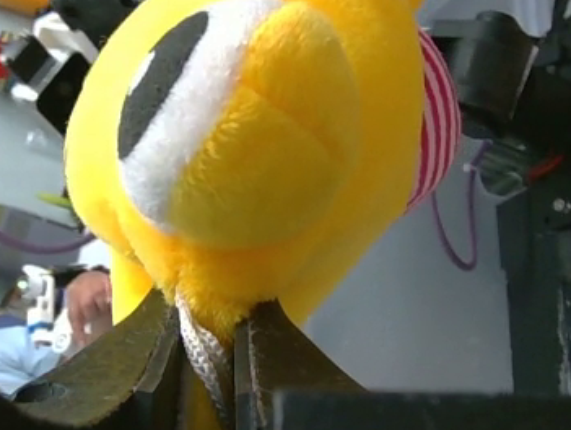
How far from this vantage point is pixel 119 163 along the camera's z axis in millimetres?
106

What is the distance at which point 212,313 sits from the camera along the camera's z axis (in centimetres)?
10.3

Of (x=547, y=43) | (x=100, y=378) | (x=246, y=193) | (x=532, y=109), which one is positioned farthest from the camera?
(x=547, y=43)

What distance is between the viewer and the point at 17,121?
2388 mm

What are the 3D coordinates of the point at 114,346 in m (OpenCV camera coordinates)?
(-0.024, 0.018, 0.089)

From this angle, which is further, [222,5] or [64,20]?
[64,20]

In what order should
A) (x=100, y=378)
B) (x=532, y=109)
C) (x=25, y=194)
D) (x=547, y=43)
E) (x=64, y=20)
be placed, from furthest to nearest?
1. (x=25, y=194)
2. (x=547, y=43)
3. (x=532, y=109)
4. (x=64, y=20)
5. (x=100, y=378)

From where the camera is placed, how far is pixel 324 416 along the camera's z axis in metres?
0.03

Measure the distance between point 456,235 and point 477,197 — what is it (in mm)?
43

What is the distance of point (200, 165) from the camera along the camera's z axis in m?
0.10

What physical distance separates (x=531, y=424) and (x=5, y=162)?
255.0 centimetres

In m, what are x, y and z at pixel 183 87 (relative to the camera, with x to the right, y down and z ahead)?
(-0.017, -0.021, 0.104)

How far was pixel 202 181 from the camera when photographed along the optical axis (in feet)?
0.34

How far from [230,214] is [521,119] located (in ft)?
1.53

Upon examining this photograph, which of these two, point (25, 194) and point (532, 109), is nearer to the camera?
point (532, 109)

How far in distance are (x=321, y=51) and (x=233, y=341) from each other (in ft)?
0.17

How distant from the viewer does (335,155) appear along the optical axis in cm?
11.2

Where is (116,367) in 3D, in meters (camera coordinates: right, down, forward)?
(-0.022, 0.019, 0.081)

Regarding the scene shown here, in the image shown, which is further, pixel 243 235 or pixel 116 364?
pixel 243 235

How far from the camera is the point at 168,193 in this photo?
103 millimetres

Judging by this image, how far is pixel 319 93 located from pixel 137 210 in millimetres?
37

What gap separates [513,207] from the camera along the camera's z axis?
0.59 metres

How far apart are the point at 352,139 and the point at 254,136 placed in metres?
0.02
